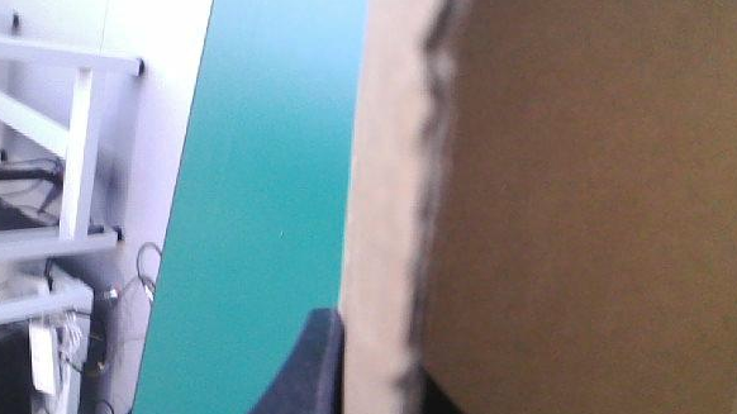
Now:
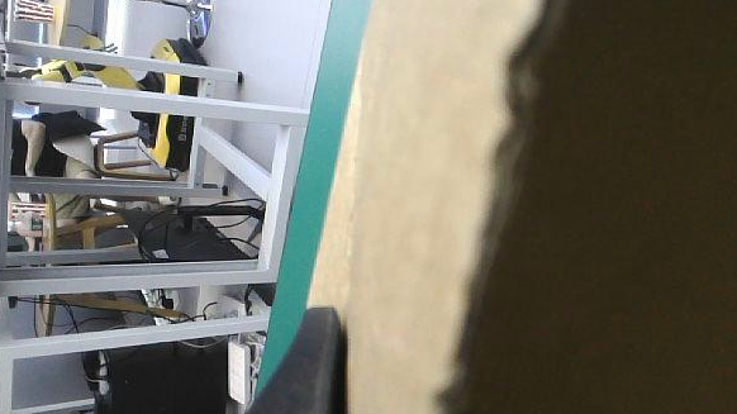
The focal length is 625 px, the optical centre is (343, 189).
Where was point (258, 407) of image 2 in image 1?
on the gripper
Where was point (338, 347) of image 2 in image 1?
on the gripper
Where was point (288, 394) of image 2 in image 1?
on the gripper
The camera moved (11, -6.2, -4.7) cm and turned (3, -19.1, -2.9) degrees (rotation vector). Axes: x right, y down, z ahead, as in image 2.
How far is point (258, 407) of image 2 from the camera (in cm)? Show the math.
Match in image 1: it moves with the camera, so can't triangulate
Depth ≈ 8.2 cm
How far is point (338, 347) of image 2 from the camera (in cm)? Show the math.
Match in image 1: it moves with the camera, so can't triangulate
Depth ≈ 9.9 cm
